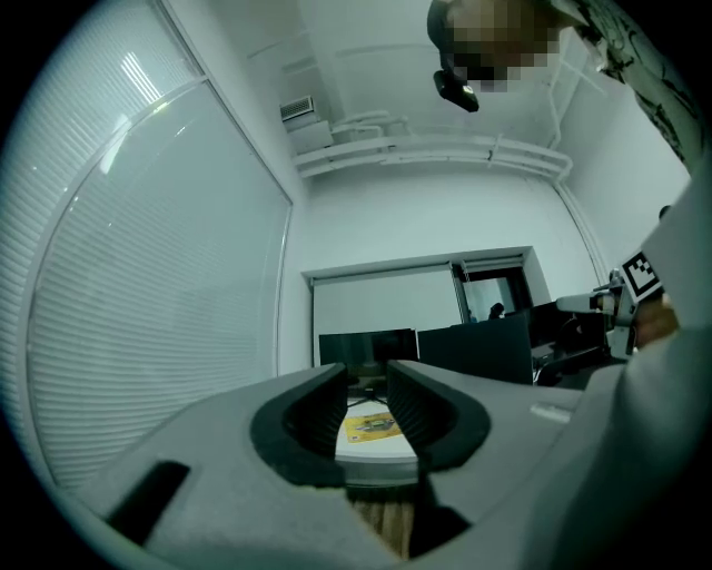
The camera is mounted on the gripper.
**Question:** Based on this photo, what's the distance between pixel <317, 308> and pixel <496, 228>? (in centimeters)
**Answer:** 179.3

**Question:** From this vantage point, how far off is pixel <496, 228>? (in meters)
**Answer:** 1.246

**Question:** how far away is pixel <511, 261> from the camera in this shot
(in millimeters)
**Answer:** 1295

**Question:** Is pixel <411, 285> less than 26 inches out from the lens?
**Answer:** no

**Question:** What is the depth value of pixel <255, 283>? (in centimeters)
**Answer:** 91.0

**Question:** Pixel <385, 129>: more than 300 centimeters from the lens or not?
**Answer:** no

